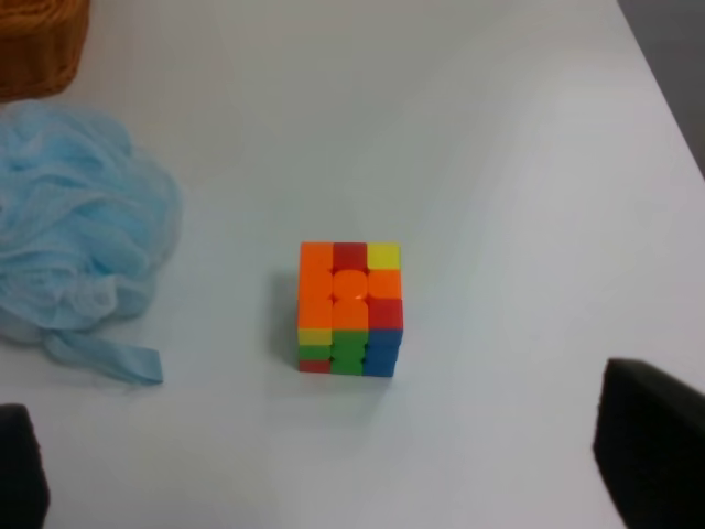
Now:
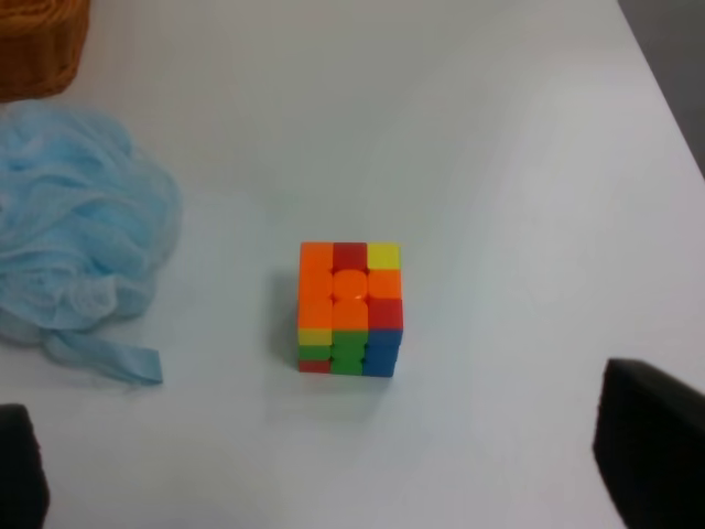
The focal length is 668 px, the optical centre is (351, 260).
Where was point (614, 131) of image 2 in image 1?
out of view
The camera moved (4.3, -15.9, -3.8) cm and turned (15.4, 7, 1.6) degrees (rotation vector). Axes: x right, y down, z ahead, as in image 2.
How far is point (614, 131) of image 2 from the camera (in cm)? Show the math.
Match in image 1: out of view, so can't triangulate
Estimated depth ≈ 48.2 cm
